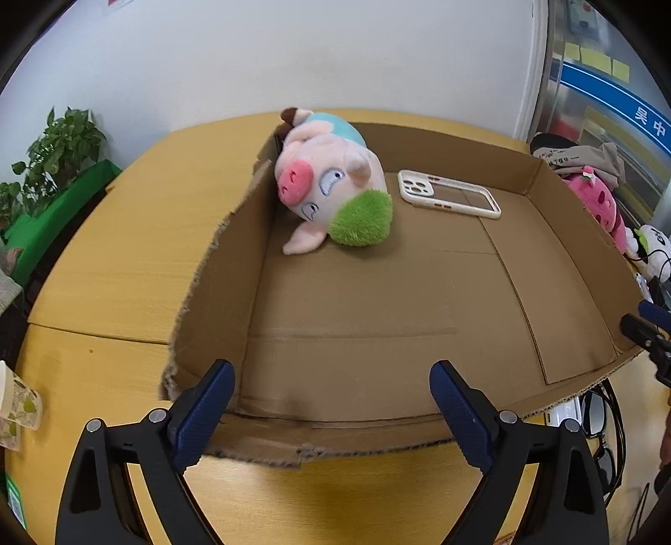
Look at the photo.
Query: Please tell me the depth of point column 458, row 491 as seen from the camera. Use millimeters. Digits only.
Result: 112
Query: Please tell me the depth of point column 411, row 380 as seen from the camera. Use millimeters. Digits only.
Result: 162
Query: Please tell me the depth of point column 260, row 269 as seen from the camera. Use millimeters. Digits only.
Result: 212
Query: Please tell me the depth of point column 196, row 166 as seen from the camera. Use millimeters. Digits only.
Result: 388
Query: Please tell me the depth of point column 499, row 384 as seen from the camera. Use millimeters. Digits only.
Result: 155
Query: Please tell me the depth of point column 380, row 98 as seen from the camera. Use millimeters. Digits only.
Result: 595
